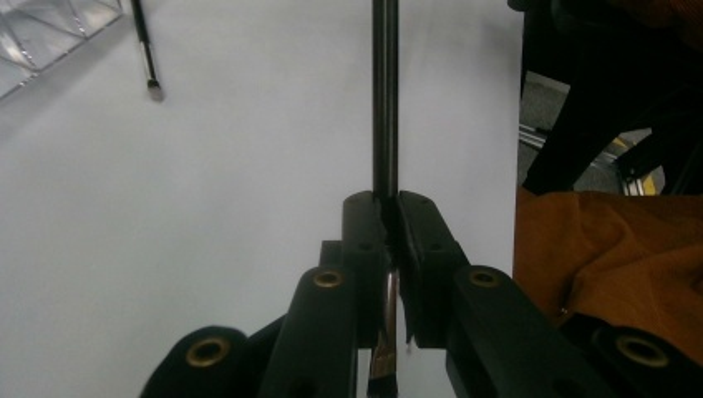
camera depth of the handle at (383, 92)	8.6 centimetres
the orange sleeve at (606, 256) camera depth	29.4 centimetres
the point at (131, 317) z-depth	16.9 centimetres
the point at (426, 269) distance from viewpoint	7.4 centimetres
